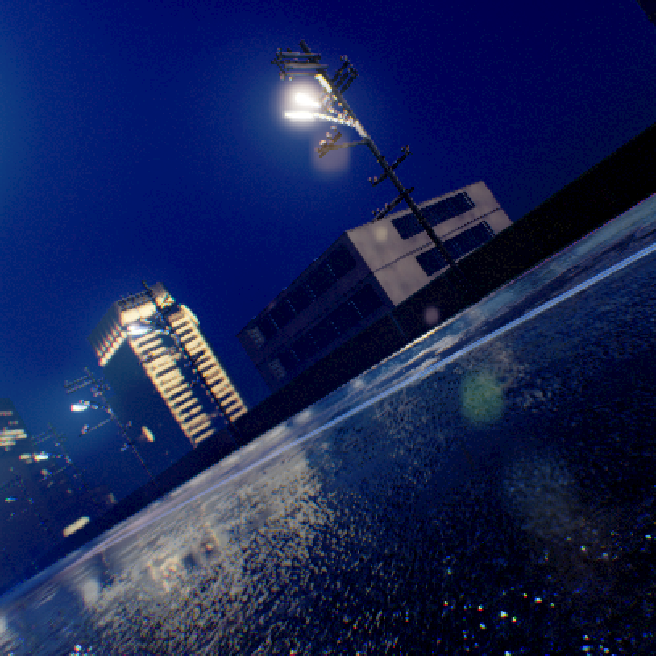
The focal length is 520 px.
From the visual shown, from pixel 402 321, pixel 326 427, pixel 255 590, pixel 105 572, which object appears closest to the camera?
pixel 255 590

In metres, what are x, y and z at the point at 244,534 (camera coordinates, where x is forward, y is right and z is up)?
(5.30, -0.73, -1.91)

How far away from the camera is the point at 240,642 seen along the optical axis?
275 centimetres

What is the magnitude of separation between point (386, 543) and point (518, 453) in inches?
30.3

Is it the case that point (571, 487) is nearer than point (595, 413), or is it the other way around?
point (571, 487)

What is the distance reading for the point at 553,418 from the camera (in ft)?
8.41

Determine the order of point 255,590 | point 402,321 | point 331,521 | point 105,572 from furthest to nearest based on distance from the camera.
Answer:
point 402,321
point 105,572
point 331,521
point 255,590

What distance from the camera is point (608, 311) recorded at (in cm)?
376

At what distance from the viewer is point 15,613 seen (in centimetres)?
1849

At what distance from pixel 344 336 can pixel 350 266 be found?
488 centimetres

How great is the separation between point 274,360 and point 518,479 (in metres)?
40.7

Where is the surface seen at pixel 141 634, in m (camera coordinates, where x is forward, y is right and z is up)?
(4.34, -1.32, -2.21)

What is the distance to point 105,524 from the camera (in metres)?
47.9

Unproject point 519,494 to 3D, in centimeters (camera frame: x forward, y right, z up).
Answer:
(208, 79, -66)

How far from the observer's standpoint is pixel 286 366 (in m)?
42.1

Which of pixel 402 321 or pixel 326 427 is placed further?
pixel 402 321

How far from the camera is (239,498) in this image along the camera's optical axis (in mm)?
8189

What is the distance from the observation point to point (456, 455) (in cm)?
309

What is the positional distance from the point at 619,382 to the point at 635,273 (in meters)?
2.55

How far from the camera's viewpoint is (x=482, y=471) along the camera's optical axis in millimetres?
2578

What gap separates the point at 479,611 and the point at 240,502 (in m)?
6.50

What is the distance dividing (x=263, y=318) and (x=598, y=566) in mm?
39699

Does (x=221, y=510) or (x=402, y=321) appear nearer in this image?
(x=221, y=510)
